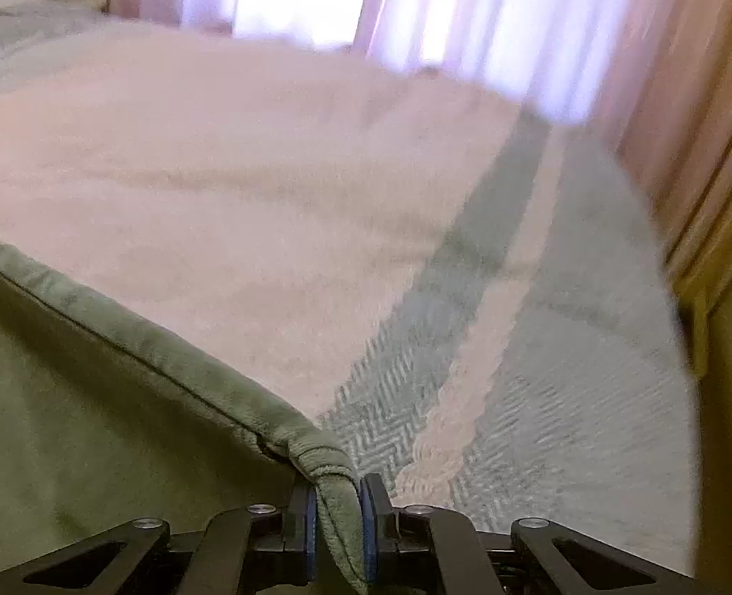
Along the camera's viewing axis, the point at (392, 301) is 44 centimeters out.
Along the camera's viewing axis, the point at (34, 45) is 97 centimeters out.
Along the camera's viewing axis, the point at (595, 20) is 113 centimeters out.
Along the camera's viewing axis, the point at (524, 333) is 44 centimeters out.
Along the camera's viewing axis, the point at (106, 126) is 66 centimeters out.
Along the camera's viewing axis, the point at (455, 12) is 126 centimeters out.
